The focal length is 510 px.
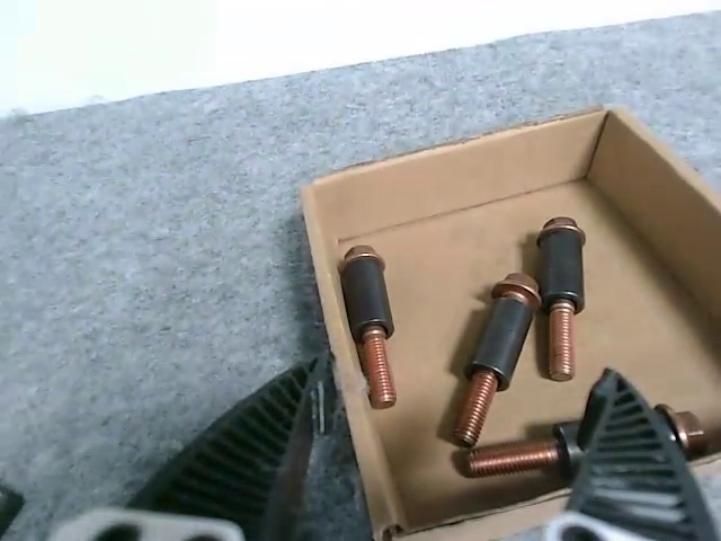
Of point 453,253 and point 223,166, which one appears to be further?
point 223,166

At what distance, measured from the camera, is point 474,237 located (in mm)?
250

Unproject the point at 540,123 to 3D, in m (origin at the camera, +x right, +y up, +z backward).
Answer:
(0.078, 0.070, -0.240)

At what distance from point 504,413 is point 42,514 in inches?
6.88

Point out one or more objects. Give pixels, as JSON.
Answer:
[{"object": "box", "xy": [328, 225]}]

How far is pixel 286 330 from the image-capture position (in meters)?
0.228

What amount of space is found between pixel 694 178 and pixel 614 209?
0.047 m

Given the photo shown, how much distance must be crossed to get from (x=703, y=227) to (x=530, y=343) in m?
0.081

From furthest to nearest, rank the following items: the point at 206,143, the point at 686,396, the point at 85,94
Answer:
the point at 85,94 → the point at 206,143 → the point at 686,396

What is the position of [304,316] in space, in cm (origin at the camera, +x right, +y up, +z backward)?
(-3.2, -2.1, -23.3)

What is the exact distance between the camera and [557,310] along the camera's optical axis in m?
0.204

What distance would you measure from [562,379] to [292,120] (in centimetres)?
24.4

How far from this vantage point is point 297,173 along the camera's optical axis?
30.4cm

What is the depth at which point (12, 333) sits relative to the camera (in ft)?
0.813

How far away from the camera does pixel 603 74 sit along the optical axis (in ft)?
1.095

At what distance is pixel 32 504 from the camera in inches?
7.47

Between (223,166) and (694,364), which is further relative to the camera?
(223,166)

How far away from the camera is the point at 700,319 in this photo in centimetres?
20.5
